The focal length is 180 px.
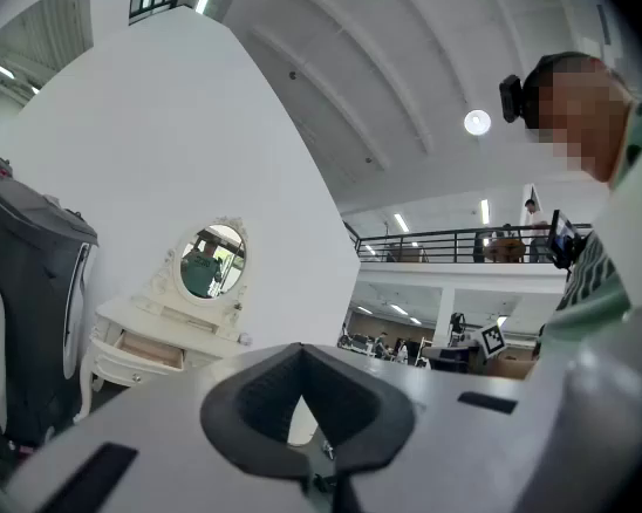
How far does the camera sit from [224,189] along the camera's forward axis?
1.191 meters

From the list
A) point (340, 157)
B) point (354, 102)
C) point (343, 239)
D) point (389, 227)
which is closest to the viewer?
point (343, 239)

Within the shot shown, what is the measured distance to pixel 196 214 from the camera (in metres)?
1.053

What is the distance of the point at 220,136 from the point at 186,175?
18.12 inches

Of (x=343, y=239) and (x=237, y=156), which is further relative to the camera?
(x=343, y=239)

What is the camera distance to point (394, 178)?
503.8cm

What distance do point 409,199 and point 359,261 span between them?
363.2cm

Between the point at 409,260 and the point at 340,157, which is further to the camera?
the point at 340,157

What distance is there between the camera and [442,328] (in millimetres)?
2749

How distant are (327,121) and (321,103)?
52.1cm

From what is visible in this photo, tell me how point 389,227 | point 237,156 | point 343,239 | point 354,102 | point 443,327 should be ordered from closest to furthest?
point 237,156 < point 343,239 < point 443,327 < point 354,102 < point 389,227

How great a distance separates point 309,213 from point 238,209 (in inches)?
30.00

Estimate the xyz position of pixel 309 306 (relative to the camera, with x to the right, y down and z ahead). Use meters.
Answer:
(-0.110, 0.519, 1.789)

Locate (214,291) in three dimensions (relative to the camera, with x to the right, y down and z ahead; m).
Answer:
(-0.783, 0.260, 1.155)

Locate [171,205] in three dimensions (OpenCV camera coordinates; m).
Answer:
(-1.013, -0.359, 0.936)

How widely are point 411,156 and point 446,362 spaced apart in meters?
5.703

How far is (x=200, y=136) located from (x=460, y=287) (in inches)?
165.02

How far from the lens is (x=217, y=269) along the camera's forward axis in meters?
1.180

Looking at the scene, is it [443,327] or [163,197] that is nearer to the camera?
[163,197]

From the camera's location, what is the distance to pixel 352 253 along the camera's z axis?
234.7 centimetres

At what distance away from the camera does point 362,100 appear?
12.306 feet

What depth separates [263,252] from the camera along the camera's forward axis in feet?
4.649

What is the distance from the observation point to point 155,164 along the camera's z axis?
2.734 feet
